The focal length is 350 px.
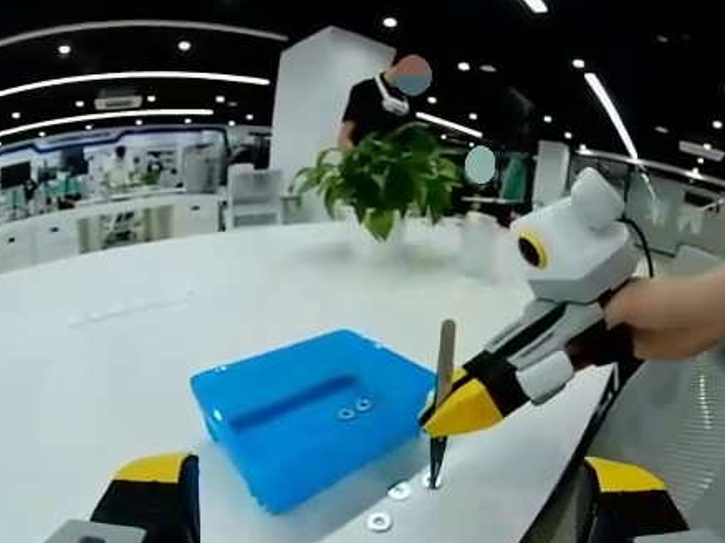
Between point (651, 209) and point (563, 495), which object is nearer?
point (563, 495)

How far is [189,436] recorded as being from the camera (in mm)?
246

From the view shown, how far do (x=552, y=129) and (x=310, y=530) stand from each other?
6.011 meters

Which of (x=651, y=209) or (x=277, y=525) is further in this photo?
(x=651, y=209)

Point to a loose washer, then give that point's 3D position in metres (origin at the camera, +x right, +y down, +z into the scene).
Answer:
(401,490), at (0.025, 0.155, 0.211)

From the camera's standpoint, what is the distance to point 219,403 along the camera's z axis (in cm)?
25.6

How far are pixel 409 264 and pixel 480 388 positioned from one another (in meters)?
0.661

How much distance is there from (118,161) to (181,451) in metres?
5.510

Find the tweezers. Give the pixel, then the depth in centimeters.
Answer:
[441, 396], 21.0 centimeters

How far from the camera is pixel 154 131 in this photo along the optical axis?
436.0 cm

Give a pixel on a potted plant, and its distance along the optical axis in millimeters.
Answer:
(381,186), 732 millimeters

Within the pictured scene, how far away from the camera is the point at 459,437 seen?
0.268m

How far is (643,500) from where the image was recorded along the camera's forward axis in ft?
0.171

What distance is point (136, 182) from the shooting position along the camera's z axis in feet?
14.001

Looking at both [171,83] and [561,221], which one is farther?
[171,83]

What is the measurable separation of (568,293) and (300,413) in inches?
9.36

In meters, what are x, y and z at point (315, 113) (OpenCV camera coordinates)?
(-0.464, -1.490, 3.037)

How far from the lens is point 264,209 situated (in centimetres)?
287.0

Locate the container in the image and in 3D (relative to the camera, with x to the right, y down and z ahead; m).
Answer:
(298, 422), at (-0.056, 0.128, 0.276)

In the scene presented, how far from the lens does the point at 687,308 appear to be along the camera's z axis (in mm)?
151

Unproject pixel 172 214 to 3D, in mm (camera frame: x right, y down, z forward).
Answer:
(-1483, -461, 2417)
